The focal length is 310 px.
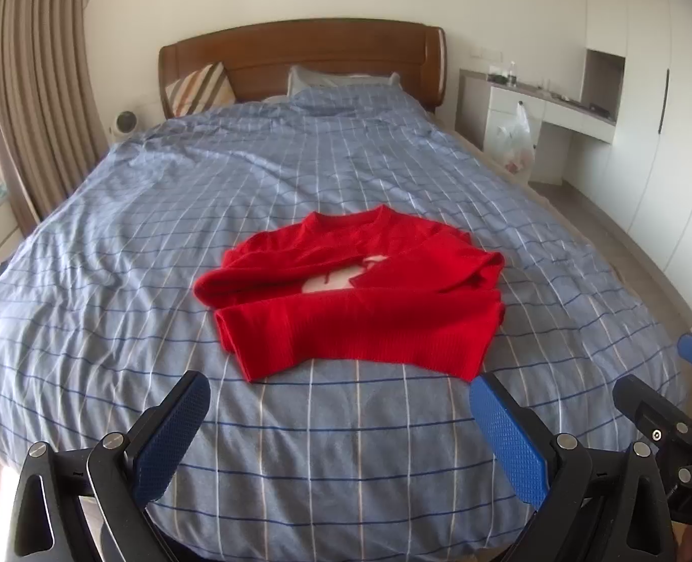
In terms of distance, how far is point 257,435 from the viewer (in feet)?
0.902

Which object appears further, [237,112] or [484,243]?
[237,112]

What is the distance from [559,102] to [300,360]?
2.228 metres

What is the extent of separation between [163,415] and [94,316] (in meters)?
0.447

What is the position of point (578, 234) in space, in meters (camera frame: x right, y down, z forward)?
(0.616, -0.126, 0.651)

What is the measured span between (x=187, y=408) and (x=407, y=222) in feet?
1.684

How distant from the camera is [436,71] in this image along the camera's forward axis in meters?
1.582

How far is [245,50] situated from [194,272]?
5.671 feet

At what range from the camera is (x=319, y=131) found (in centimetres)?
108.9

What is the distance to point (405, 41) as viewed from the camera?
1.472m

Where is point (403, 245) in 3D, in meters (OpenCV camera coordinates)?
(0.094, -0.059, 0.506)

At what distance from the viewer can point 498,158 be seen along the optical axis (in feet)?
5.310

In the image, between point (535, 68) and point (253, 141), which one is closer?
point (253, 141)

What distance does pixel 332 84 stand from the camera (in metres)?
1.490

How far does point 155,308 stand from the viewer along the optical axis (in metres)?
0.388

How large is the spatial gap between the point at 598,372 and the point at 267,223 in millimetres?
609

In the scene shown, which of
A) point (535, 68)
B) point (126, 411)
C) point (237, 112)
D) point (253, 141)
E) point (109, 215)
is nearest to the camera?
point (126, 411)

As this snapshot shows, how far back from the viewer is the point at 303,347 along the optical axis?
33.4cm

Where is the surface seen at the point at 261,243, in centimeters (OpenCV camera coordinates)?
(-14.0, -6.4, 50.6)

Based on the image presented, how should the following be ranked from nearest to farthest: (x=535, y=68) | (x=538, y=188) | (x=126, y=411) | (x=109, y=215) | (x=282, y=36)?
1. (x=126, y=411)
2. (x=109, y=215)
3. (x=282, y=36)
4. (x=535, y=68)
5. (x=538, y=188)

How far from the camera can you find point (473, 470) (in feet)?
0.860

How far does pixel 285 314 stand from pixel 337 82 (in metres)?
1.631

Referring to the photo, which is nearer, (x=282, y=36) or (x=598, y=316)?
(x=598, y=316)
